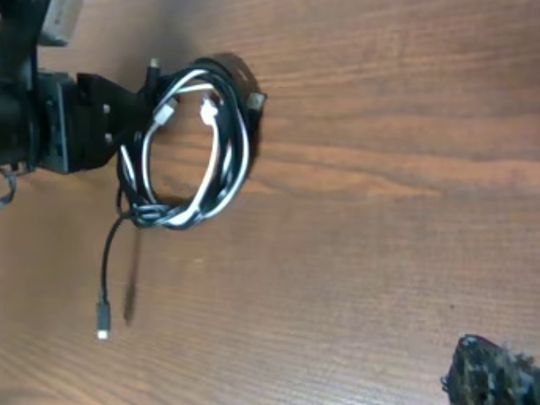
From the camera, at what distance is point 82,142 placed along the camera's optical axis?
336 mm

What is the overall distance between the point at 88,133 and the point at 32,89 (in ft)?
0.15

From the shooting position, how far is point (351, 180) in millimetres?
335

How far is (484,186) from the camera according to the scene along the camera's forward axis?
299mm

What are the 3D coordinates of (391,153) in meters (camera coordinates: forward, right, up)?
(0.328, 0.073, 0.030)

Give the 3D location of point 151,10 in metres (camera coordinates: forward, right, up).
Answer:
(0.466, -0.110, 0.179)

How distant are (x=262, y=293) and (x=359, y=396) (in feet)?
0.29

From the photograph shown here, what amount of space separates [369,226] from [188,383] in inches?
6.52

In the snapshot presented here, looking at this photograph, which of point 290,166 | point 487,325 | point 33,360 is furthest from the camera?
point 33,360

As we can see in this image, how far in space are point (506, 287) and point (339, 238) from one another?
9.4cm

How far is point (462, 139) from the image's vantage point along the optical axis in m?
0.31

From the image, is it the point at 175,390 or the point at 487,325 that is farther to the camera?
the point at 175,390

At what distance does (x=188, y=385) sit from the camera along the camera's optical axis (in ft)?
1.16

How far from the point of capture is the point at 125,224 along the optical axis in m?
0.42

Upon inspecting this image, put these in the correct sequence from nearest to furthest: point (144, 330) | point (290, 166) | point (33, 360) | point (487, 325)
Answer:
point (487, 325) < point (290, 166) < point (144, 330) < point (33, 360)

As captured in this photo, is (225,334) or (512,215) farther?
(225,334)

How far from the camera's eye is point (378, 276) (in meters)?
0.31

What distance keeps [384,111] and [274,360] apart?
0.17m

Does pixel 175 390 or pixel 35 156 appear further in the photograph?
pixel 175 390

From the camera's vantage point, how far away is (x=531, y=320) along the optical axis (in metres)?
0.27

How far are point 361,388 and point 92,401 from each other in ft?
0.72

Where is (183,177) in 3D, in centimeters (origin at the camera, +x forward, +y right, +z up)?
(39.9, -6.9, 2.0)

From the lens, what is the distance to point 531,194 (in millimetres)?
287
